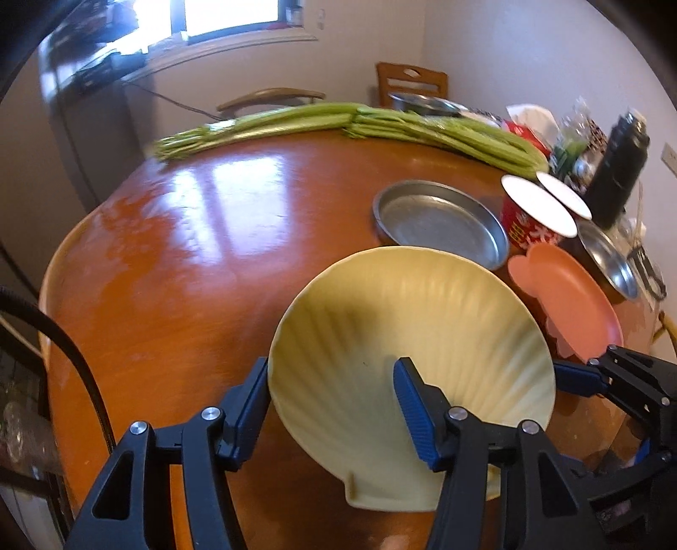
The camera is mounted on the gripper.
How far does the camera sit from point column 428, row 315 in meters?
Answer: 0.151 m or so.
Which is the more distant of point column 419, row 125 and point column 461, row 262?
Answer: Farther: point column 419, row 125
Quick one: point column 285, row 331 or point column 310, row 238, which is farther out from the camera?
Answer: I think point column 310, row 238.
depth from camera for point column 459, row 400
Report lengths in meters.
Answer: Looks like 0.129 m.
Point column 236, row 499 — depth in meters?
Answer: Roughly 0.107 m from the viewpoint.
